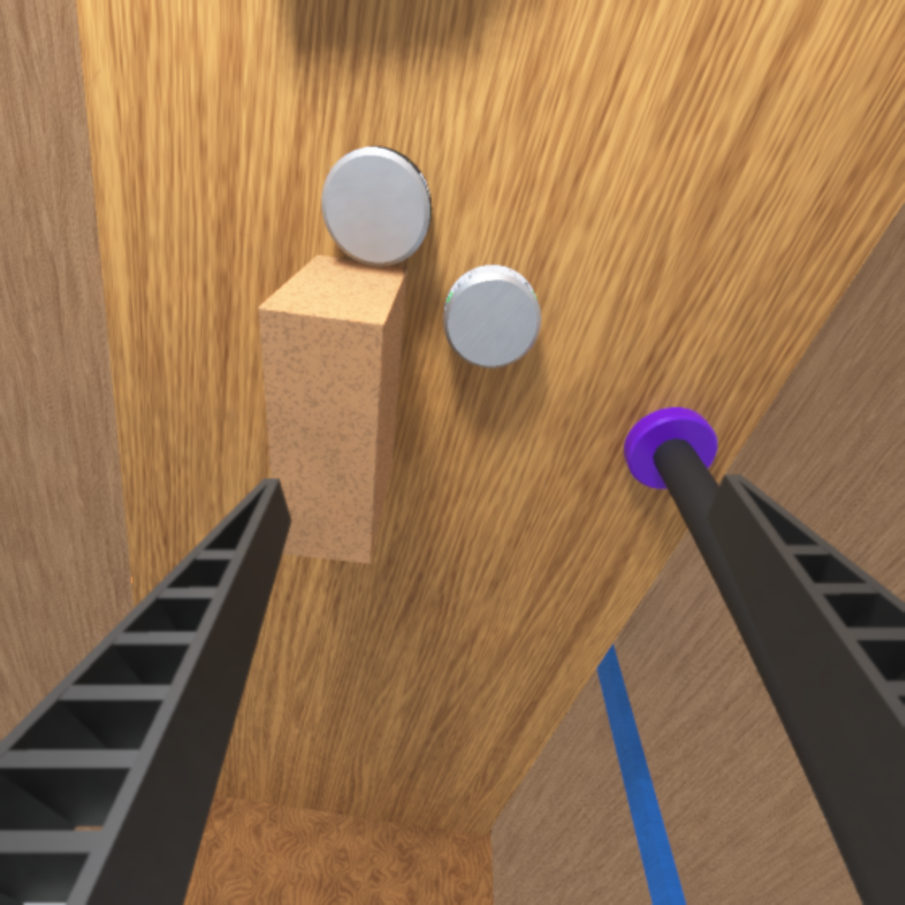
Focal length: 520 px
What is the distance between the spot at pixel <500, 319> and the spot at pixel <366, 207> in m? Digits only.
0.139
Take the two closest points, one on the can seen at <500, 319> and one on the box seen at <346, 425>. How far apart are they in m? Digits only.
0.037
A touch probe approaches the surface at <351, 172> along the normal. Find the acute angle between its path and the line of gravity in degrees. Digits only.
1
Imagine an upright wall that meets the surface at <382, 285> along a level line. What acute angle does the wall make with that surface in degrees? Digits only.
0
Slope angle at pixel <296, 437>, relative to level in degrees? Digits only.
0
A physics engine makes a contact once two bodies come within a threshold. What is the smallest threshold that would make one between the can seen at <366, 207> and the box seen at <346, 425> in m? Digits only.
0.004
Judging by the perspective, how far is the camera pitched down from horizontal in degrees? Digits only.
58
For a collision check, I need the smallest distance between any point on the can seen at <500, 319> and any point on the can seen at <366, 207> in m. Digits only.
0.045
